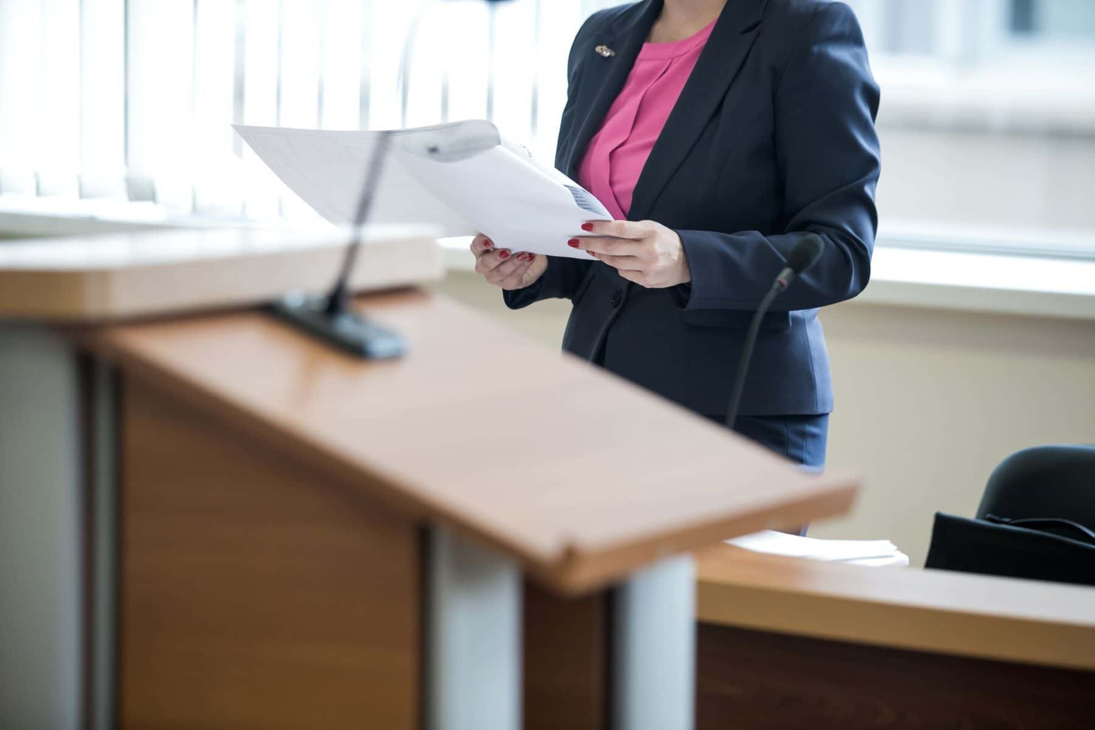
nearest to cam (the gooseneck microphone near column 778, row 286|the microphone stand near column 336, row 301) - The microphone stand
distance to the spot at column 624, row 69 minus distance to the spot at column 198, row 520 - 146 centimeters
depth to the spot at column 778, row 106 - 288 centimeters
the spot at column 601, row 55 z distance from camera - 324 centimeters
